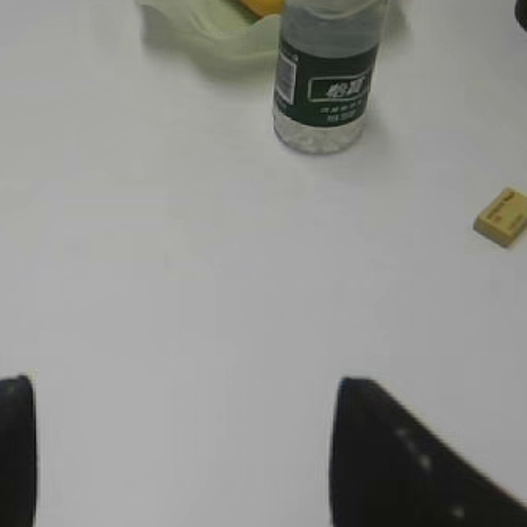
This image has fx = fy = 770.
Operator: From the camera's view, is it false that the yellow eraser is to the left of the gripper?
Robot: yes
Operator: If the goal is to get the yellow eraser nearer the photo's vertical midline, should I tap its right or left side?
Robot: right
